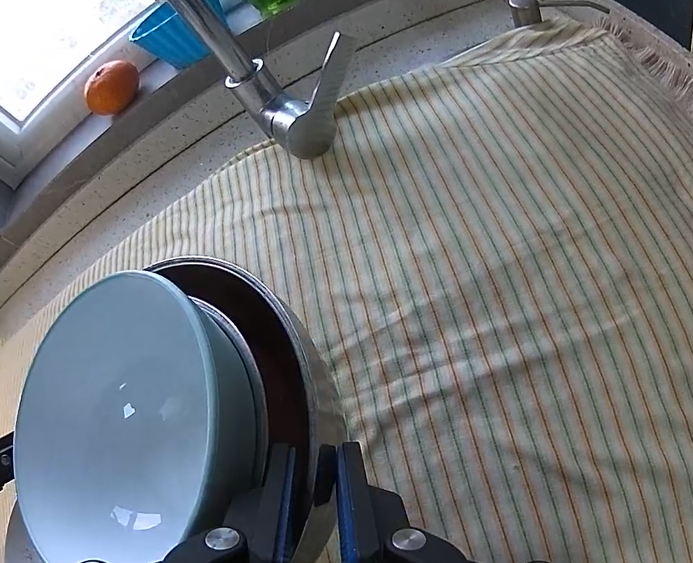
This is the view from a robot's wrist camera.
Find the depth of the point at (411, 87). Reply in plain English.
The camera sees the point at (411, 87) at a depth of 0.328 metres.
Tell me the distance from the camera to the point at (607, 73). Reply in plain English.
The image puts the point at (607, 73) at a depth of 0.264 metres.
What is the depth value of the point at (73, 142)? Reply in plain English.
From where the picture was taken, the point at (73, 142) is about 0.492 metres away.
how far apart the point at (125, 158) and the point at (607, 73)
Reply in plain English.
Measured in 3D, the distance from the point at (125, 158) to the point at (607, 73) is 0.519 metres.
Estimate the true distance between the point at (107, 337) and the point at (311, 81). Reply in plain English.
Going straight from the point at (107, 337) to the point at (311, 81) covers 0.411 metres.
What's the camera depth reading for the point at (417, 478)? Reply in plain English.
Looking through the camera, the point at (417, 478) is about 0.202 metres away.
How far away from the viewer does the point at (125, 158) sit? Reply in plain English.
The point at (125, 158) sits 0.476 metres from the camera.
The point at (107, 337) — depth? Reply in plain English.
The camera sees the point at (107, 337) at a depth of 0.140 metres.
